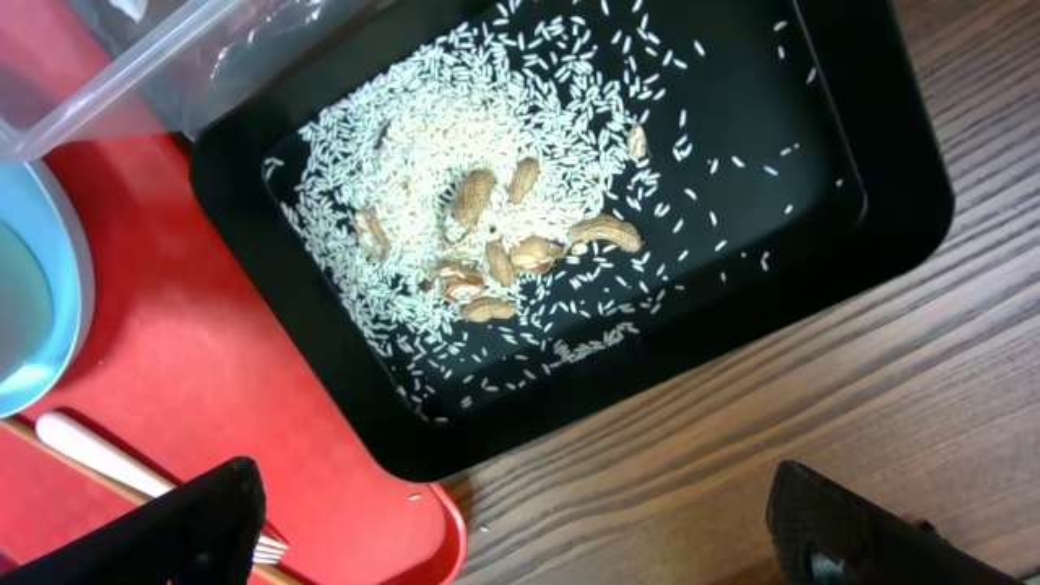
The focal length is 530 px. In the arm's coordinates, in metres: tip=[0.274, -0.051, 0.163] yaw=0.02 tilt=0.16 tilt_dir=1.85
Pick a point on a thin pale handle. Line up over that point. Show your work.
Thin pale handle: at (62, 433)
Going straight down, the gripper lands at: (531, 271)
Error right in the picture ≈ -0.265 m
Error up in the picture ≈ -0.100 m
Picture right, in the arm's axes = (cos(yaw), sin(yaw)) = (cos(0.02), sin(0.02)) = (1.000, 0.020)
Picture up, in the arm's axes = (-sin(yaw), cos(yaw)) = (-0.020, 1.000)
Move = error right × picture right + error up × picture up = -0.265 × (1.000, 0.020) + (-0.100) × (-0.020, 1.000) = (-0.263, -0.105) m
New position = tip + move = (0.274, -0.051) + (-0.263, -0.105) = (0.011, -0.156) m
Distance to move = √((-0.263)² + (-0.105)²) = 0.283 m
Lined up before the move (within 0.02 m)? 0.283 ≥ 0.02, so no
